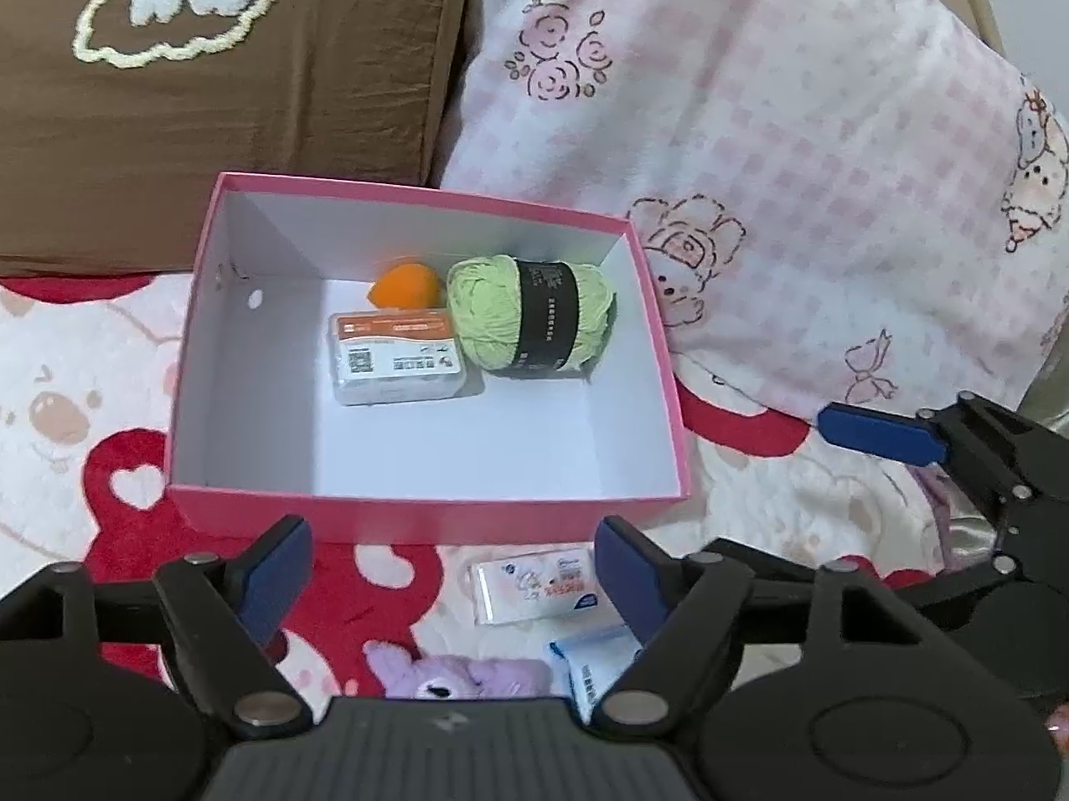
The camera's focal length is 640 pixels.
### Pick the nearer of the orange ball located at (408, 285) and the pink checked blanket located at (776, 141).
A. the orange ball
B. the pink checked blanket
B

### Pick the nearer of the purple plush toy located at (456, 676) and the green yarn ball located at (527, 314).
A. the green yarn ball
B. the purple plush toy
B

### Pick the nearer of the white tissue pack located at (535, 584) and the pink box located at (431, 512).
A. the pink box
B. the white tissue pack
A

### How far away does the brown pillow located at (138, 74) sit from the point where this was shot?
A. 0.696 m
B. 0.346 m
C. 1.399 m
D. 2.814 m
B

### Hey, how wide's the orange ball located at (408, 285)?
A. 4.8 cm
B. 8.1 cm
A

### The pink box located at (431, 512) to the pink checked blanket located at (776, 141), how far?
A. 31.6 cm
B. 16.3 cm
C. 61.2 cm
A

